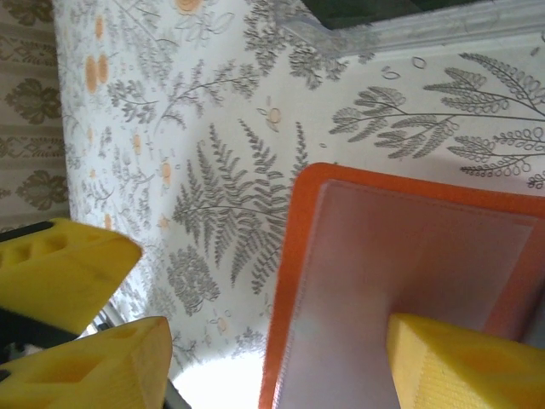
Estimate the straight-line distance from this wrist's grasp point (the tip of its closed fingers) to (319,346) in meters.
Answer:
0.019

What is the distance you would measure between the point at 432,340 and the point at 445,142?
66mm

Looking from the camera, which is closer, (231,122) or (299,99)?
(299,99)

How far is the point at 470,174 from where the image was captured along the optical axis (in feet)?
0.345

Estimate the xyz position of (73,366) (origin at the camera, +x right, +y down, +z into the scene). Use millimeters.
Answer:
(-43, 35, 71)

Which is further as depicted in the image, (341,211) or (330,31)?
(330,31)

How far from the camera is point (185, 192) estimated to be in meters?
0.240

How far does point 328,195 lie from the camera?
90 millimetres

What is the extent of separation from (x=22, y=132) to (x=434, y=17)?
602 millimetres

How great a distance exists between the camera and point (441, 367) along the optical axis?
0.065m

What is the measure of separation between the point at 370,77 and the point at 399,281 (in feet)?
0.254

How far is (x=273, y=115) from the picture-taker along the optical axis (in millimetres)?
166

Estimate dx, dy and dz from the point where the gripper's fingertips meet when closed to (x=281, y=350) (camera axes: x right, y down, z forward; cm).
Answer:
(0.1, 1.2, 1.5)

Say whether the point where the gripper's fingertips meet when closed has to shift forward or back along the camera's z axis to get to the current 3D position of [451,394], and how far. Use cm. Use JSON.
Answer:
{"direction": "back", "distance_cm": 3.2}

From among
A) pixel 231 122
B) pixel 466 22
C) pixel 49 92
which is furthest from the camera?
pixel 49 92

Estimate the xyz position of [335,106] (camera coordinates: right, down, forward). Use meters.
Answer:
(0.025, -0.041, 0.139)

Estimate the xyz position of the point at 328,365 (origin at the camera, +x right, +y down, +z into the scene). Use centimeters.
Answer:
(1.7, 5.1, 10.5)

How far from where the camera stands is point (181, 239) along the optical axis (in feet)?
0.828

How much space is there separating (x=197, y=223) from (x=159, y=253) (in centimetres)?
7.5

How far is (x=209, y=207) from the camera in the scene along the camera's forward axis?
0.219m

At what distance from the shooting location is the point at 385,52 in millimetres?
121

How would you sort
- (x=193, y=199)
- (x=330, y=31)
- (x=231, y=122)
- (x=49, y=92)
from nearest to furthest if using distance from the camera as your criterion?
(x=330, y=31)
(x=231, y=122)
(x=193, y=199)
(x=49, y=92)

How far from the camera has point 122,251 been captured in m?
0.139

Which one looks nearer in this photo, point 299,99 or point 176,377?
point 299,99

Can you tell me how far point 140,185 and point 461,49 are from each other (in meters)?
0.266

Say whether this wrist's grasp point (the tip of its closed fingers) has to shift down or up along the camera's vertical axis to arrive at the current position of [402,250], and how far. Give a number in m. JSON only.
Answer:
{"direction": "up", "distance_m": 0.023}

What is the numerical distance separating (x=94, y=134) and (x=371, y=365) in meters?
0.382
